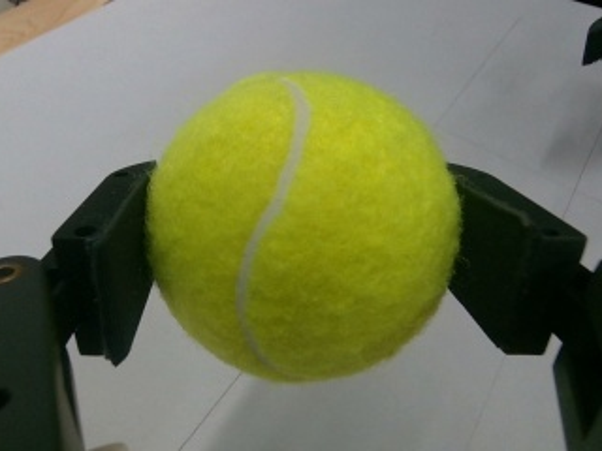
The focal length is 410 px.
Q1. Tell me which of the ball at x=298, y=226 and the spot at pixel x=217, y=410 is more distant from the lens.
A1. The spot at pixel x=217, y=410.

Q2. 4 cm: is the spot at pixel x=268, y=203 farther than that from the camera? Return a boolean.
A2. True

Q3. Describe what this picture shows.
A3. A black gripper holds a yellow-green tennis ball between its two fingers, above a pale grey surface with thin lines on it.

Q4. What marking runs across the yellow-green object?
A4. A curved whitish line

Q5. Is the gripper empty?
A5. No, it isn't.

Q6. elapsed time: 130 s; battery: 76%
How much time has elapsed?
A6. 130 s

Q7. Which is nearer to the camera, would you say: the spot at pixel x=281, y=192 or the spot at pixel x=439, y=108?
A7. The spot at pixel x=281, y=192.

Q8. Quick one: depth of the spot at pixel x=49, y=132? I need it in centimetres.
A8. 24.4 cm.

